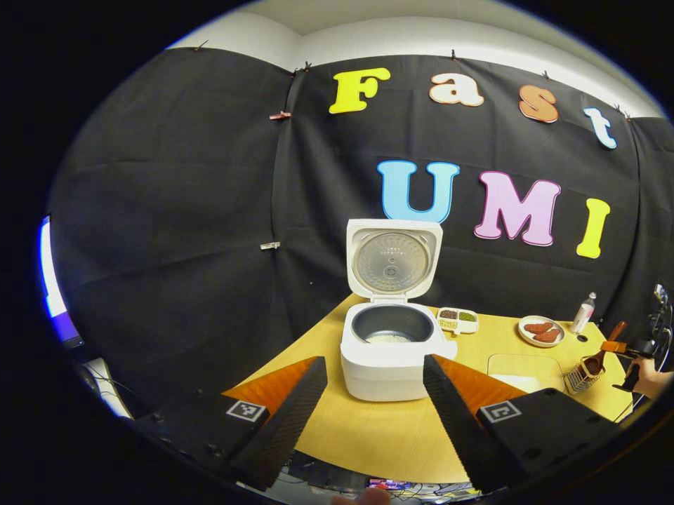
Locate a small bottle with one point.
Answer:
(583,311)

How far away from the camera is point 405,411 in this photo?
0.362 m

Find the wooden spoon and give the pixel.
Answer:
(602, 353)

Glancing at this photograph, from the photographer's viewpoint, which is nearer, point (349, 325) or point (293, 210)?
point (349, 325)

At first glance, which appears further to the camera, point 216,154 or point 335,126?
point 335,126

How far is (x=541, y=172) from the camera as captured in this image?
54.3 cm

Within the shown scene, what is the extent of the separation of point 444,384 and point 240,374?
47.10 inches

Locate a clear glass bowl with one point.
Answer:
(524, 368)

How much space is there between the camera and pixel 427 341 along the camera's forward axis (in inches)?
17.23

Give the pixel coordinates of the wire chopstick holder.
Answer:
(580, 376)

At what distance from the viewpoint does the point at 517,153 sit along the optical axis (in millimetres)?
579

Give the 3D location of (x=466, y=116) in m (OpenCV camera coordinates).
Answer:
(0.485, -0.633, 0.630)

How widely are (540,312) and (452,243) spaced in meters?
0.554

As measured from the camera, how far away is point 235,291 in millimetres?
925

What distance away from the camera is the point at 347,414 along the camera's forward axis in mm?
370

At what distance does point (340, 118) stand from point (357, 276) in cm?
78.3

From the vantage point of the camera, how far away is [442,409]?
0.261ft

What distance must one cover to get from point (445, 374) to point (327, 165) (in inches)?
38.17

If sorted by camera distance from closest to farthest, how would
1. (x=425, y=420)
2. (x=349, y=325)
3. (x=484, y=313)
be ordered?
(x=425, y=420)
(x=349, y=325)
(x=484, y=313)

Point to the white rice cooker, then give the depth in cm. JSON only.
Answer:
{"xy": [391, 351], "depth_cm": 37.6}

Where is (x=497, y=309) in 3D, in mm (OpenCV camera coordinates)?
(678, 282, 753)

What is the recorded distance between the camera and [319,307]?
1.145 metres
